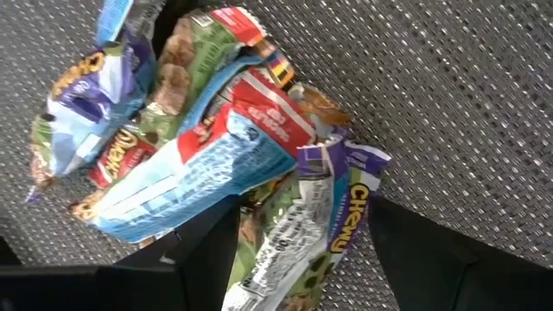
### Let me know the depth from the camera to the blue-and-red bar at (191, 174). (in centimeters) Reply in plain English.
Along the camera's viewing axis, the blue-and-red bar at (191, 174) is 10.9 cm out.

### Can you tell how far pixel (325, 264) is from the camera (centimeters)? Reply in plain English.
From the viewpoint of this photo, pixel (325, 264) is 12.5 cm away.

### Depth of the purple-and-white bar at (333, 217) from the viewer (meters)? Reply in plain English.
The distance from the camera to the purple-and-white bar at (333, 217) is 0.097 m.

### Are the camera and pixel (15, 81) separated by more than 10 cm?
yes

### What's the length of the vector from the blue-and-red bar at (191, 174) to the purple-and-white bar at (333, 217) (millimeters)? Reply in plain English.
A string stretched from the blue-and-red bar at (191, 174) to the purple-and-white bar at (333, 217) would measure 56 mm.

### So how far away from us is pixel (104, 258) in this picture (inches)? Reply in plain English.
Relative to the camera, pixel (104, 258) sits at a depth of 7.3 in.

